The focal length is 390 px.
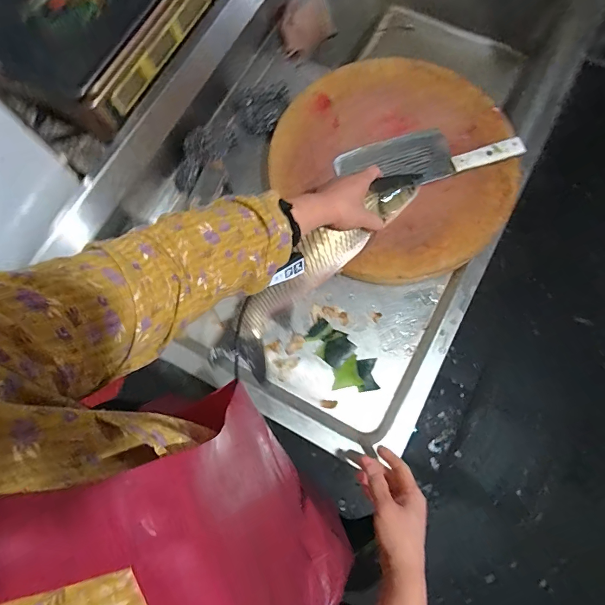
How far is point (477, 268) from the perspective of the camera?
0.641 meters

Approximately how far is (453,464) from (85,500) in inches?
53.99

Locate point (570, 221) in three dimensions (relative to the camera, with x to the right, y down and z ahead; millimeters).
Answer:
(1190, -360, 1731)

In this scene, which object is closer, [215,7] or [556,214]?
[215,7]

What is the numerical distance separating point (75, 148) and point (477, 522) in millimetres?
1496

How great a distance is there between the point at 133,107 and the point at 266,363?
0.452 meters

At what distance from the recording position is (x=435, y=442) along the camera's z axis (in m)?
1.307

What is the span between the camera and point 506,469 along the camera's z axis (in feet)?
4.249

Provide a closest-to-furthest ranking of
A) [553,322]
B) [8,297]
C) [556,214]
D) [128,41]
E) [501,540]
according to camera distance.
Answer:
1. [8,297]
2. [128,41]
3. [501,540]
4. [553,322]
5. [556,214]

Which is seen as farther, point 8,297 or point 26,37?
point 26,37

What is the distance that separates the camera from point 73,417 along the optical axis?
0.217 meters

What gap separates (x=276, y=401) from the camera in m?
0.607

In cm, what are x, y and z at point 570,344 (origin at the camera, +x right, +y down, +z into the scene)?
(95.5, 15.0, 137.7)

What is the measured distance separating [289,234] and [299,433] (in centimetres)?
31.6

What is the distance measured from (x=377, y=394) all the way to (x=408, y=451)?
2.782 ft

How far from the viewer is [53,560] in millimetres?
164

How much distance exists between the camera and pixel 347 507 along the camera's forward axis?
1265 millimetres

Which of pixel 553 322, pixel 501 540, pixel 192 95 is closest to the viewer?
pixel 192 95

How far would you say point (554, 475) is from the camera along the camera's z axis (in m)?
1.271

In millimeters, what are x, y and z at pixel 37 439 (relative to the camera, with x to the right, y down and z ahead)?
(-137, 71, 200)

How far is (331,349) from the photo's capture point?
623mm

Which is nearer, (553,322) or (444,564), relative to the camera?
(444,564)

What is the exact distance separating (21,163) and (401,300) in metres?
0.564
